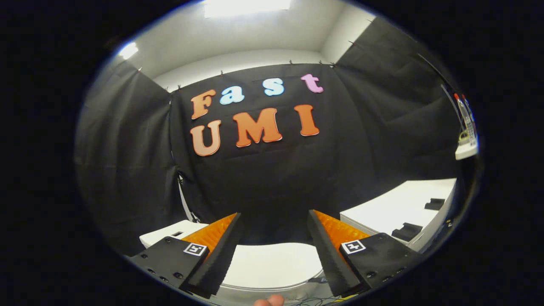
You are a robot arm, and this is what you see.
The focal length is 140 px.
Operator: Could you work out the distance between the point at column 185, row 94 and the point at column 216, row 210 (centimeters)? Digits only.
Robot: 159.2
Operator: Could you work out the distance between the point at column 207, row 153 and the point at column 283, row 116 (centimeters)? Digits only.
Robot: 84.1
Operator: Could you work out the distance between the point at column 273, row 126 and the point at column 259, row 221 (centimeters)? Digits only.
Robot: 106.5
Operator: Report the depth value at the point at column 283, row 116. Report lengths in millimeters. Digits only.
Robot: 1235
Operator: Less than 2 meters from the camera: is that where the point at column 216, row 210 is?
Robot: Yes.
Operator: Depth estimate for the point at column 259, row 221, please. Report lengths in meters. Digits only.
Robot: 1.207
